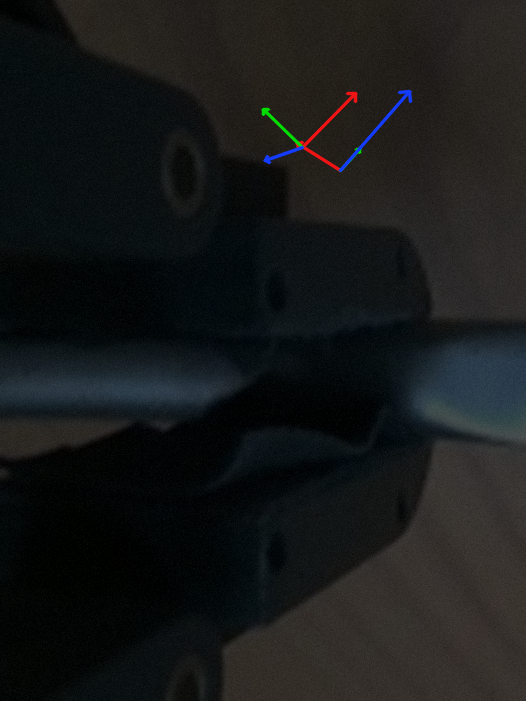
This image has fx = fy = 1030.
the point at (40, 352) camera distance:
10 cm
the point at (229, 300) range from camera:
8 cm
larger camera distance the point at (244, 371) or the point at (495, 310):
the point at (495, 310)
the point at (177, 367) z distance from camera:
10 cm
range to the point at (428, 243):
13 cm
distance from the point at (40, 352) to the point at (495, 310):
6 cm
